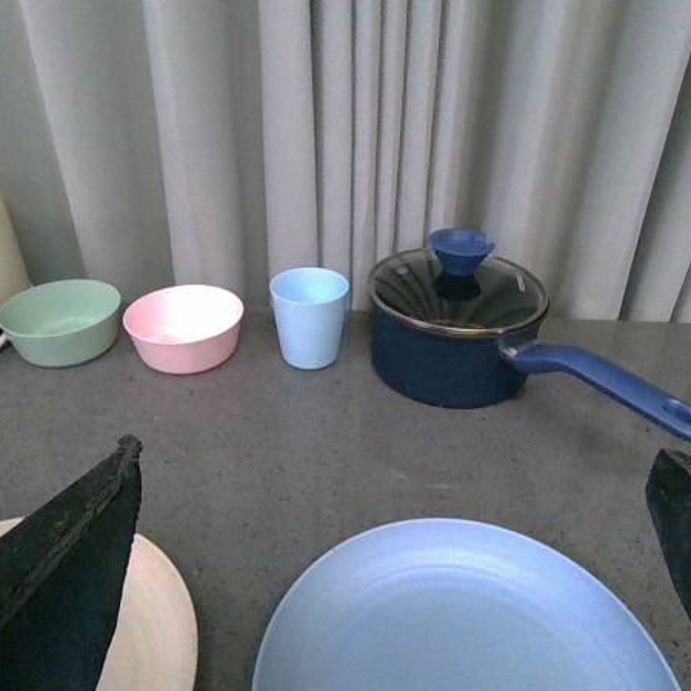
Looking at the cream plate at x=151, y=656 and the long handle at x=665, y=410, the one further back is the long handle.
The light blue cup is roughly 6.3 cm across.
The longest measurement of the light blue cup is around 10.4 cm.
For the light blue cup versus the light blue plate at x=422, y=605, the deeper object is the light blue cup.
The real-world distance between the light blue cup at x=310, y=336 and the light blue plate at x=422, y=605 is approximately 26.9 cm.
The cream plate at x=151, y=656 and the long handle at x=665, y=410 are 35.5 cm apart.
